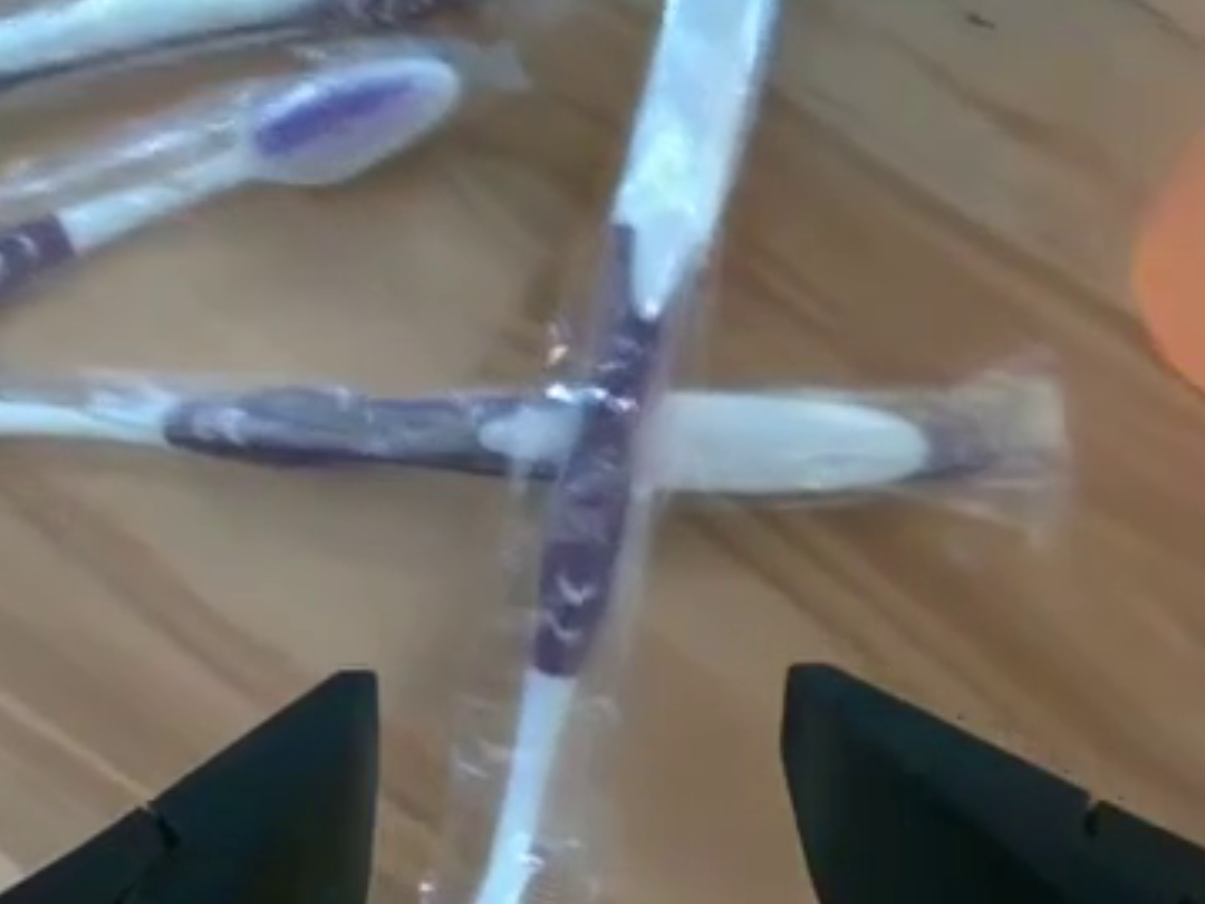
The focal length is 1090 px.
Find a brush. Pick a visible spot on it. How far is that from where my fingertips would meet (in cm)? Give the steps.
Where the fingertips would meet: at (602, 705), depth ≈ 10.9 cm
Brush: at (694, 105), depth ≈ 14.3 cm
Forward = object depth - fingertip depth = 14.3 - 10.9 = 3.4 cm
Right of the fingertips ≈ 1.6 cm
Down from the fingertips ≈ -7.3 cm
Total distance = sqrt(forward^2 + right^2 + down^2) = sqrt(3.4^2 + 1.6^2 + (-7.3)^2) = 8.2 cm
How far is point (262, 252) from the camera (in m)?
0.168
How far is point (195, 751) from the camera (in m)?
0.166
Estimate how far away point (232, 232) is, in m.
0.168
